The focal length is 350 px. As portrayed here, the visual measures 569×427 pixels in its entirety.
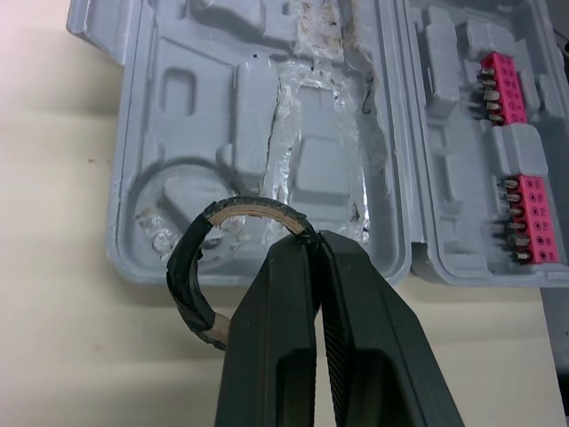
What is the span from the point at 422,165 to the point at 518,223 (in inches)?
2.58

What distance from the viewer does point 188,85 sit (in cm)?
15.0

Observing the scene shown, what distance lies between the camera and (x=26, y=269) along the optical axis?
0.124 metres

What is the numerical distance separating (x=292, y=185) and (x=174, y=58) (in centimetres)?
7.5

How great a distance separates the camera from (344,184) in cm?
16.4

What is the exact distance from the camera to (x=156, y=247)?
12.7cm

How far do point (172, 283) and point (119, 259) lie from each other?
41mm

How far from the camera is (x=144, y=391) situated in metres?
0.125

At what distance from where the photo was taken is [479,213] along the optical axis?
0.601 ft

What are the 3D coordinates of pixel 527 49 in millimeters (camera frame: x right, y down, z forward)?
(160, -106, 225)

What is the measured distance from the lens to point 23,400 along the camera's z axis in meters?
0.116

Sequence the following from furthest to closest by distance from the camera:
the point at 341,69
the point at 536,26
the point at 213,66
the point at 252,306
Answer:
the point at 536,26
the point at 341,69
the point at 213,66
the point at 252,306

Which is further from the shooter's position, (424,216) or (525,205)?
(525,205)

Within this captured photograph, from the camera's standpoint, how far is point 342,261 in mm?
78

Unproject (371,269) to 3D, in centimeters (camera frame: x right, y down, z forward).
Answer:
(2.0, 1.3, 7.7)

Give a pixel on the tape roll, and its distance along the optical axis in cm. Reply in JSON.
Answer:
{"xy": [188, 258], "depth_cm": 8.7}

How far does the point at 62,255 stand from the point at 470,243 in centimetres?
18.3

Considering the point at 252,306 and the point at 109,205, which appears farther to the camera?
the point at 109,205
